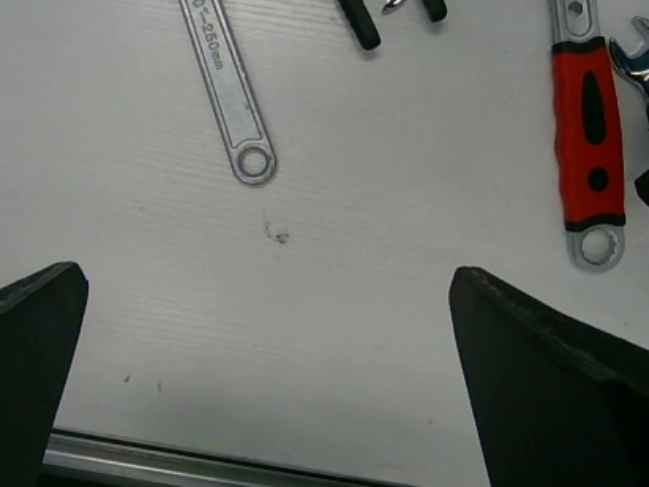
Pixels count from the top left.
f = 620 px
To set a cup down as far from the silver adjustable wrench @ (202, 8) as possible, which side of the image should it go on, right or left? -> right
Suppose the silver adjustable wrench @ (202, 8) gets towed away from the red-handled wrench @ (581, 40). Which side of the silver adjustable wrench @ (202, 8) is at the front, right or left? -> left
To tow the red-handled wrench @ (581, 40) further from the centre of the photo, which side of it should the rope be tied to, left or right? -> right
